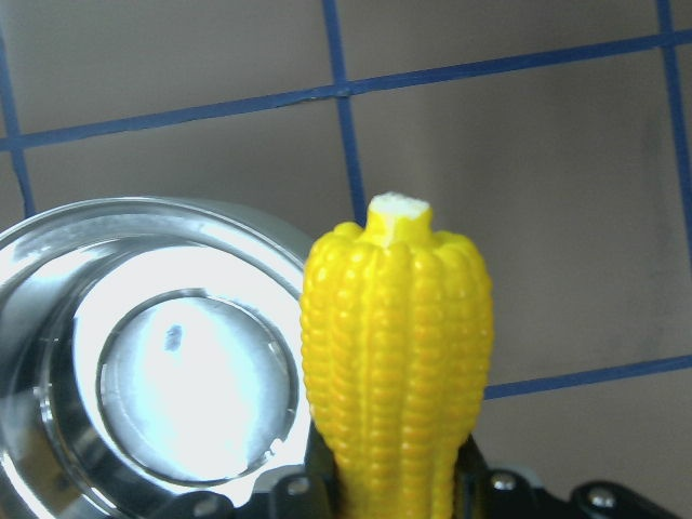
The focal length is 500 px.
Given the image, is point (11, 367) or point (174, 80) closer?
point (11, 367)

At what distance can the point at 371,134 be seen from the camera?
1.163 ft

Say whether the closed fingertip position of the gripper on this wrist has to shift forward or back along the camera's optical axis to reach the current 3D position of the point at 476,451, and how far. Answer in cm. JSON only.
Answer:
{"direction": "back", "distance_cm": 3.9}

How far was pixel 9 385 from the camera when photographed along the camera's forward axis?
0.245m

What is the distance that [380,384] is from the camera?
10.9 cm

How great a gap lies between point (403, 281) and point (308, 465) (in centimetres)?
5.2

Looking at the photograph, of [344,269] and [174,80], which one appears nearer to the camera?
[344,269]

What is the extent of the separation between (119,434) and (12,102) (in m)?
0.247

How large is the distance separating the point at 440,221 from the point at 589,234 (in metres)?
0.108

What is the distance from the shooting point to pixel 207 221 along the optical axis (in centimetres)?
20.8

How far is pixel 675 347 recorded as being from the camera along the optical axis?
364 mm

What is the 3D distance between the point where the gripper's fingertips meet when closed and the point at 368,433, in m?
0.051

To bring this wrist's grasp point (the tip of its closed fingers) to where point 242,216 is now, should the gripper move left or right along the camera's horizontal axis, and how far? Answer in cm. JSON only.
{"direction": "left", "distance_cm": 5.8}

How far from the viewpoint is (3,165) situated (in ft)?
1.154

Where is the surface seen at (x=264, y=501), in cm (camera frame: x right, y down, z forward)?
(-1.9, 5.2, 10.7)

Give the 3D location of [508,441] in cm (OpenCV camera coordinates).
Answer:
(11.5, 13.6, 36.7)

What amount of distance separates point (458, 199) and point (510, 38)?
0.389ft

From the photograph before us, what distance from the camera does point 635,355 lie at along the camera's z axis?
1.195 feet

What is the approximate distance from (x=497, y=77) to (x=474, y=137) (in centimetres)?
4.6

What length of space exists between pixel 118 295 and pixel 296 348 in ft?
0.331

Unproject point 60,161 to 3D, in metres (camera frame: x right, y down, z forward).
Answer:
(-0.207, -0.067, 0.352)

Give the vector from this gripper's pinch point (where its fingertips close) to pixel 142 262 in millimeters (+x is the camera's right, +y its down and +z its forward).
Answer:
(-121, -57, 102)

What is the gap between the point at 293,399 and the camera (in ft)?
0.895

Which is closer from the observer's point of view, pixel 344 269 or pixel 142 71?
pixel 344 269

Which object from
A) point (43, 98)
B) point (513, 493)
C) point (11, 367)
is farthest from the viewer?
point (43, 98)

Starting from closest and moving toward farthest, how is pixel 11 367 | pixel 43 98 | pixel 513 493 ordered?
1. pixel 513 493
2. pixel 11 367
3. pixel 43 98

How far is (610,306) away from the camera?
1.189 ft
